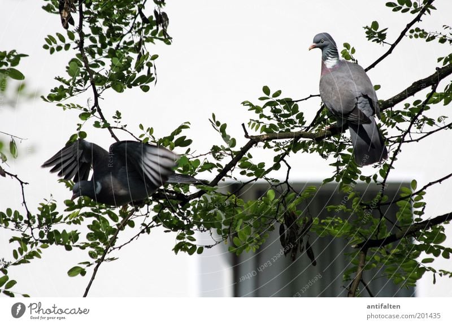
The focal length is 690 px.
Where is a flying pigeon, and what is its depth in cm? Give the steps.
Location: (116, 170)
Opposite edges: (43, 167), (200, 181)
Span in the image = √((200 − 43)² + (181 − 167)²) = 158 px
Real span ≈ 43.0 cm
Depth = focal length × real span / span in the image = 690 × 43.0 / 158 = 187.8 cm
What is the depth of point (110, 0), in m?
2.369
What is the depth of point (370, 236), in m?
2.425
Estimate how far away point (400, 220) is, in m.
2.438
